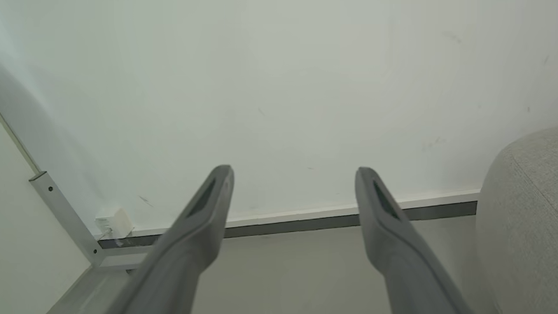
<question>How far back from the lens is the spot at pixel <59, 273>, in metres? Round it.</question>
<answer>The depth is 0.83m.</answer>
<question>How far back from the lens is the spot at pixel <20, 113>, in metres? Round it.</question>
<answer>The depth is 0.93m.</answer>
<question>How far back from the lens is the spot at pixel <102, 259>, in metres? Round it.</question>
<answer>The depth is 0.93m.</answer>
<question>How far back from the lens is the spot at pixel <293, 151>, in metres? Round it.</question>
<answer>The depth is 0.77m.</answer>
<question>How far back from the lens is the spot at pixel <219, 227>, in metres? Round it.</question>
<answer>The depth is 0.09m.</answer>
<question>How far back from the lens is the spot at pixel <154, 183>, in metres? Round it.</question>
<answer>The depth is 0.94m.</answer>
